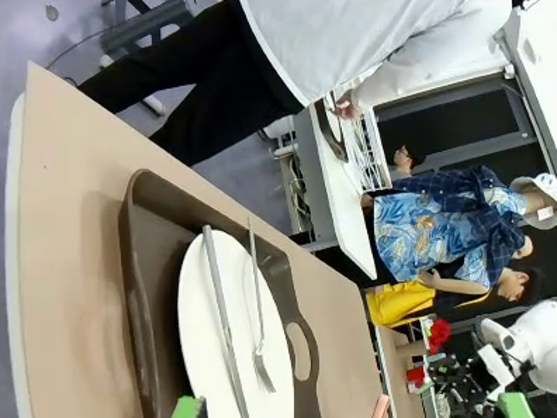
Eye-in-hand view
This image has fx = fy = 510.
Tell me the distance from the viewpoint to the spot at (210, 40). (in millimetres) 1274 mm
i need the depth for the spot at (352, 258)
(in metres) 1.57 m
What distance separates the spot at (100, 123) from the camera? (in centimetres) 43 cm
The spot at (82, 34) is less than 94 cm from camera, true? no
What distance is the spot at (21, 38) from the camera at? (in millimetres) 1577 mm
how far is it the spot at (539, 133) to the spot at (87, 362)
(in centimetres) 504 cm
